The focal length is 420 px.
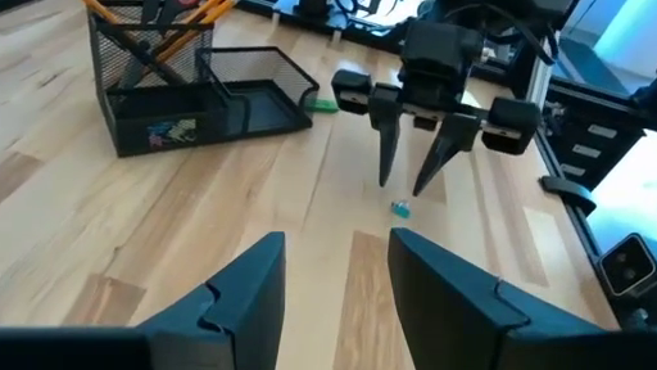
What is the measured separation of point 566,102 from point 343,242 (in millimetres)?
584

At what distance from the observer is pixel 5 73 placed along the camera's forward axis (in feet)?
1.327

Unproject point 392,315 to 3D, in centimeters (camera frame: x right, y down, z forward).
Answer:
(4.6, 9.5, 31.0)

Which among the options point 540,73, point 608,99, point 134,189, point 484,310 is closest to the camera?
point 484,310

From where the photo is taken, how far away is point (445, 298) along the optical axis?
0.245ft

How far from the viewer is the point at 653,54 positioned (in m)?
3.669

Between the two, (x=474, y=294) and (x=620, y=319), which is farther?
(x=620, y=319)

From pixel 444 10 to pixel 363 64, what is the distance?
0.838ft

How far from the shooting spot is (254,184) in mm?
377

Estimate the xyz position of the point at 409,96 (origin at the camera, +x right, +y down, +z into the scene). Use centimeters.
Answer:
(7.4, -8.1, 38.5)

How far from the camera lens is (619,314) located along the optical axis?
1.213ft

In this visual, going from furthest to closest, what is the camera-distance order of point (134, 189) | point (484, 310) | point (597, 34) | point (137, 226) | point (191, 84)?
1. point (597, 34)
2. point (191, 84)
3. point (134, 189)
4. point (137, 226)
5. point (484, 310)

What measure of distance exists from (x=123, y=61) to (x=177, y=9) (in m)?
0.069

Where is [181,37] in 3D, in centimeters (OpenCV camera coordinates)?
(-13.8, -13.8, 37.8)

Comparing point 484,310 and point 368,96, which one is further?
point 368,96

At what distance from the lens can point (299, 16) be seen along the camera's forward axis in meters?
0.687

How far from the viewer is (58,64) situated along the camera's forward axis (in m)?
0.441

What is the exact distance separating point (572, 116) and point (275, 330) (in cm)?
80.3

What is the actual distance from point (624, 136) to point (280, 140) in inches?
25.20

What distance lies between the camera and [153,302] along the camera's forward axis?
0.266 m

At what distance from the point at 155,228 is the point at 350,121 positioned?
275 millimetres

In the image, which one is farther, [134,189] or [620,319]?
[620,319]

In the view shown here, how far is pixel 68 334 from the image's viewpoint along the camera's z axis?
3.5 cm
